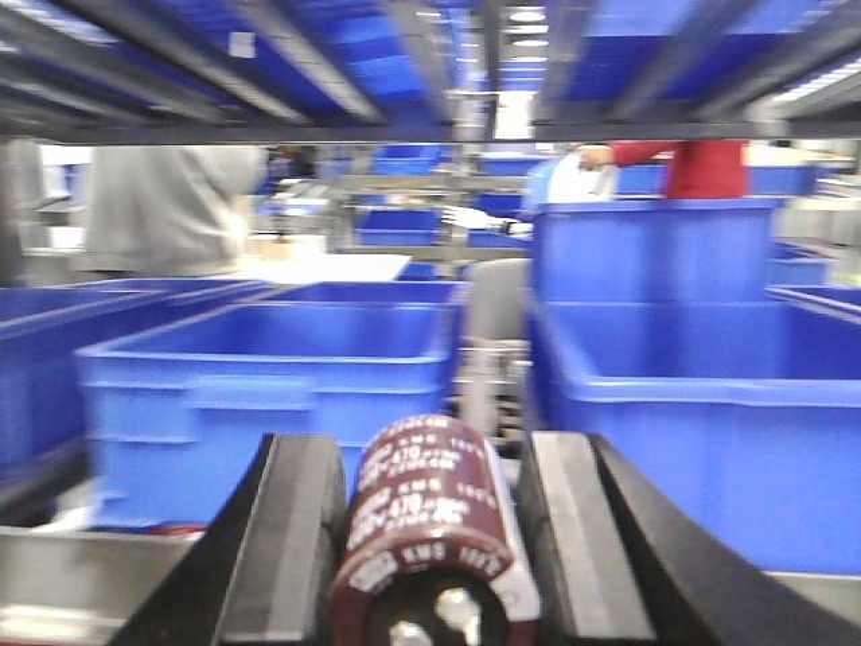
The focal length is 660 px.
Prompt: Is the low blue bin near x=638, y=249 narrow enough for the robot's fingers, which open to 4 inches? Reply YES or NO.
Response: NO

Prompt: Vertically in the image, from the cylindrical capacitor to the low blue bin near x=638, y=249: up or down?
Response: up

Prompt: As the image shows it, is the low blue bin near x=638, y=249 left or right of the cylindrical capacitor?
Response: right

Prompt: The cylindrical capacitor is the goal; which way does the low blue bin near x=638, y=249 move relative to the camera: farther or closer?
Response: closer

